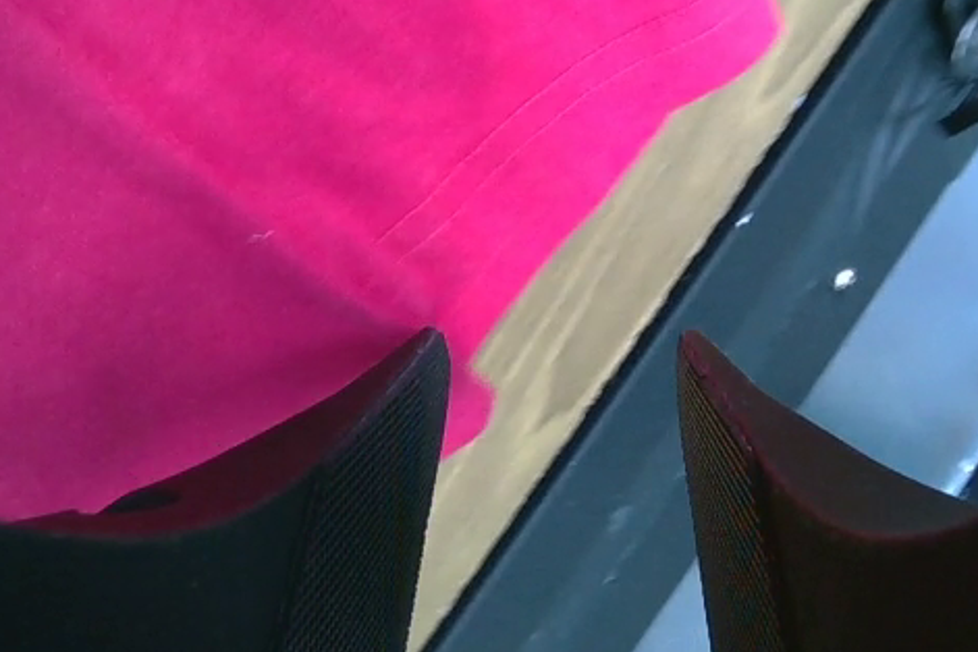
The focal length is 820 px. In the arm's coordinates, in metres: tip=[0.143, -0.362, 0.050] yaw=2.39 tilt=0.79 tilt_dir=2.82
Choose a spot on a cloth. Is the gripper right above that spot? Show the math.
Cloth: at (310, 21)
Where the gripper would land: (455, 269)
Offset right in the picture ≈ -0.021 m
Offset up in the picture ≈ 0.058 m
Picture right, in the arm's axes = (cos(yaw), sin(yaw)) = (cos(2.39), sin(2.39)) = (-0.731, 0.683)
Picture up, in the arm's axes = (-sin(yaw), cos(yaw)) = (-0.683, -0.731)
Move = offset right * picture right + offset up * picture up = -0.021 * (-0.731, 0.683) + 0.058 * (-0.683, -0.731) = (-0.024, -0.057) m
Goal = tip + move = (0.143, -0.362) + (-0.024, -0.057) = (0.119, -0.419) m
Length of the move = sqrt((-0.024)^2 + (-0.057)^2) = 0.062 m
Lined up (within 0.02 m)? 0.062 >= 0.02, so no
